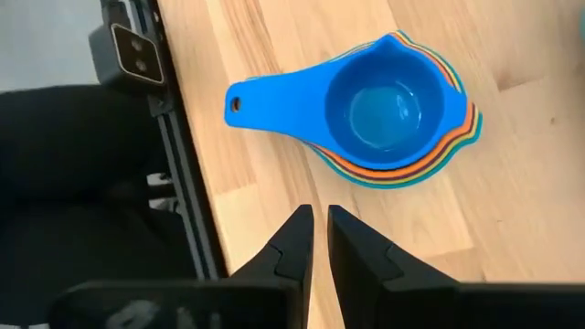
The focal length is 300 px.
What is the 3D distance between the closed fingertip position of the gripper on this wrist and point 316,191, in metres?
0.123

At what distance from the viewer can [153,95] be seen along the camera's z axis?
26.6cm

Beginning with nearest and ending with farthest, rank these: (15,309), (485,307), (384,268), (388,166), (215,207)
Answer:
(485,307) < (384,268) < (388,166) < (215,207) < (15,309)

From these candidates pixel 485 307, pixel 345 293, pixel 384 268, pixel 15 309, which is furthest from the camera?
pixel 15 309

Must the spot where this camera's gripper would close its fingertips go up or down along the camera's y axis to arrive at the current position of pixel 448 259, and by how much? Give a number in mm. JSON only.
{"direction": "down", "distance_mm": 48}

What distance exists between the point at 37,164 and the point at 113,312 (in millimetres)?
556

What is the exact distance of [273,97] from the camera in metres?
0.174

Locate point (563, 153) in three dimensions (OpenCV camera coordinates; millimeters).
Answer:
(173, -6, 186)

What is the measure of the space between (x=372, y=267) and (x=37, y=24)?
196.9 cm

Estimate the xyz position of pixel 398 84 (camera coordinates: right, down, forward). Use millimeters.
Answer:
(64, -46, 176)

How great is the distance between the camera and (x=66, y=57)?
1.376 meters

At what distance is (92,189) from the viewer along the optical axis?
50.0 centimetres

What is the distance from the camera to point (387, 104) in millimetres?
180

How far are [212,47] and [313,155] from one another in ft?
0.433

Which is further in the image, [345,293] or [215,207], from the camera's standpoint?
[215,207]

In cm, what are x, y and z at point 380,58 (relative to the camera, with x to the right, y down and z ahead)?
(4.9, -5.7, 16.0)

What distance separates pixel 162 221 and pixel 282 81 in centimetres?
44.4

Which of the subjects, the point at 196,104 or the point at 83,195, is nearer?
the point at 196,104

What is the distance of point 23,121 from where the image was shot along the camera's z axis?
0.452 meters

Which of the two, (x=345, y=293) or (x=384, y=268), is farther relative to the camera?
(x=345, y=293)

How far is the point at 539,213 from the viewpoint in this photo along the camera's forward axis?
188 millimetres

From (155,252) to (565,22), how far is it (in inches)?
21.03

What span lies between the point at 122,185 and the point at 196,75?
0.363 metres

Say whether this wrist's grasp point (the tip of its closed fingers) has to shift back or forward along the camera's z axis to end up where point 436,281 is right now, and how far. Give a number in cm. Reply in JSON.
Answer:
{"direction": "back", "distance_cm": 5.3}

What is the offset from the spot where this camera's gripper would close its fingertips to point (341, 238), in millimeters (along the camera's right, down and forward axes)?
(4, 3, -23)

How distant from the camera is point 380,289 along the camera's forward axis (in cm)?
6.1

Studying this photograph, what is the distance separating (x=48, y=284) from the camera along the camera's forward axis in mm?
414
